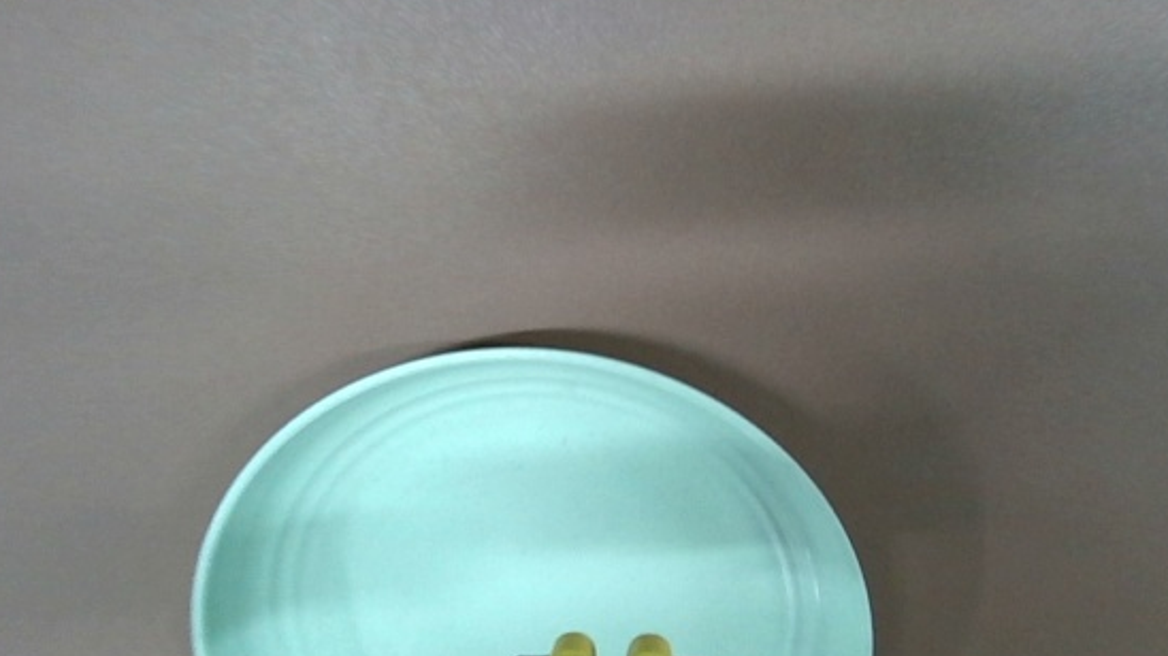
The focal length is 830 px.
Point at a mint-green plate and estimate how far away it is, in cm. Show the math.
Position in the image: (467, 507)
Edge pixels: (199, 569), (860, 572)
Apparent size = √((860 - 199)² + (572 - 569)²) = 661 px
Real size ≈ 18.6 cm
Distance = focal length × real size / apparent size = 830 × 18.6 / 661 = 23.4 cm
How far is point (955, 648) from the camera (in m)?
0.274
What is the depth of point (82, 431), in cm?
24.4
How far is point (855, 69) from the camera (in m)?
0.211
